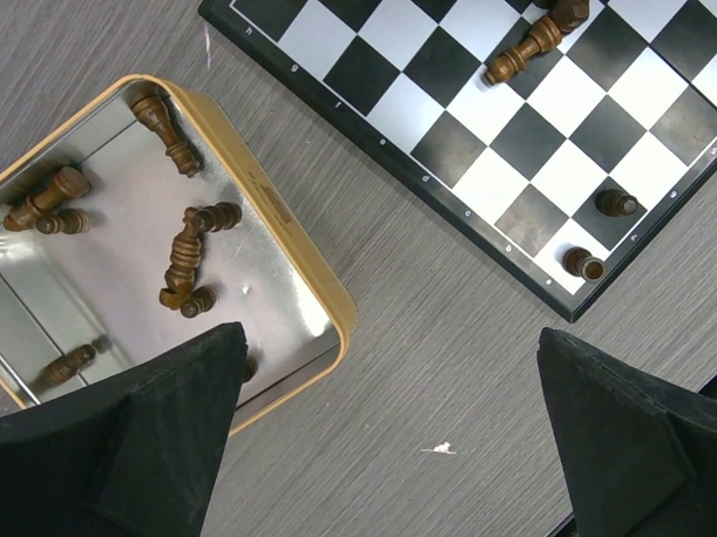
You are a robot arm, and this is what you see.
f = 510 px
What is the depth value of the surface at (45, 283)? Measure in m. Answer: Approximately 0.347 m
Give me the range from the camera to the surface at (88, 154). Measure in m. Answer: Approximately 0.320 m
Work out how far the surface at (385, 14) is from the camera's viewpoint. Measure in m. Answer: Approximately 0.276 m
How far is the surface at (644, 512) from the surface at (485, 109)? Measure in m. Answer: Approximately 0.238 m
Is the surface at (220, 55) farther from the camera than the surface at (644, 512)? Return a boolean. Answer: True
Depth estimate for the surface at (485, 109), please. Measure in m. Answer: Approximately 0.279 m
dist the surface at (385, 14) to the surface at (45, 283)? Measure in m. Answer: Approximately 0.274 m
